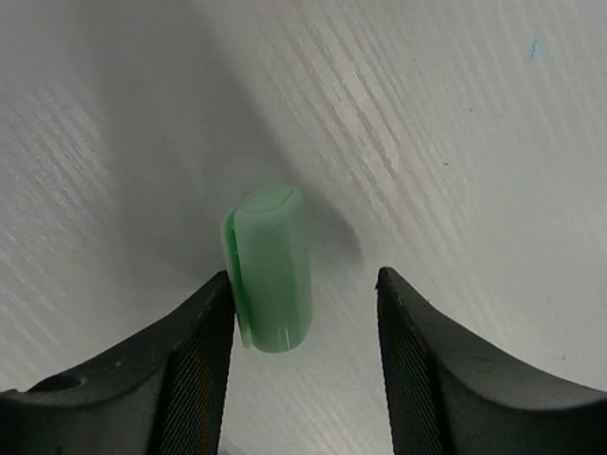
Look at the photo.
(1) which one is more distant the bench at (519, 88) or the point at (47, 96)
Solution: The bench at (519, 88)
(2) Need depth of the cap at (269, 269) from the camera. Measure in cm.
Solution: 13.6 centimetres
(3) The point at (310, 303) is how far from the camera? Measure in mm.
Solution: 156 millimetres
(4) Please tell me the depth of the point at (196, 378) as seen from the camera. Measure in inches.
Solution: 3.8 inches
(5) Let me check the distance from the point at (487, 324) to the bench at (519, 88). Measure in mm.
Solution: 77 millimetres
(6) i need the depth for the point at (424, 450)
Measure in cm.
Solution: 8.7 centimetres
